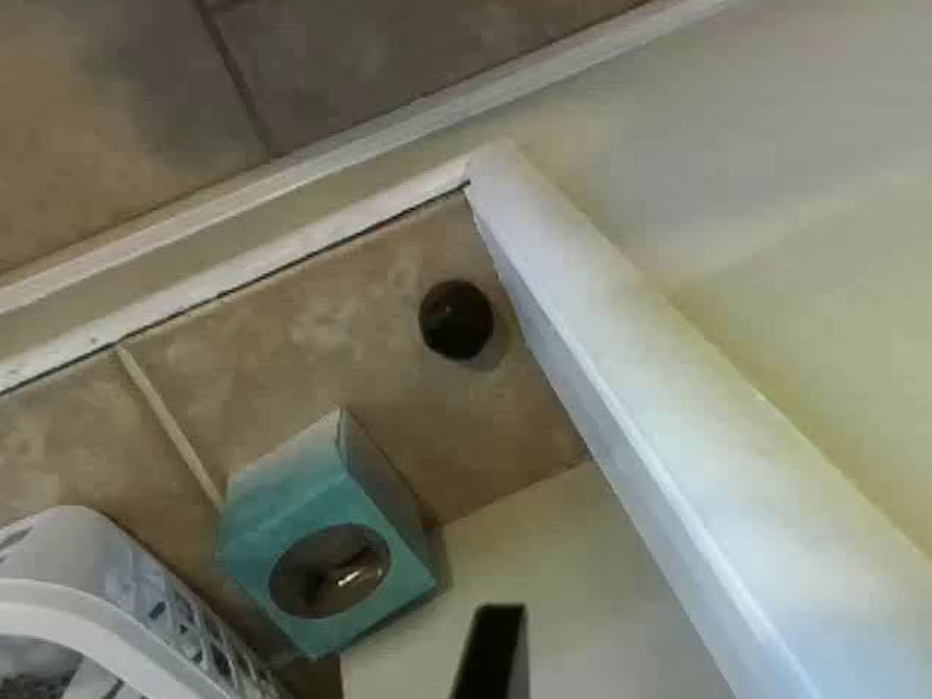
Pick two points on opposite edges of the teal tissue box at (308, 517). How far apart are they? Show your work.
Physical size ≈ 15.7 cm
Opposite edges: (269, 454), (377, 627)
Size in the image = sqrt((377 - 269)^2 + (627 - 454)^2) = 204 px
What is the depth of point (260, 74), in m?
1.059
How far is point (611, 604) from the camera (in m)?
0.747
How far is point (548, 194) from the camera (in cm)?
64.9
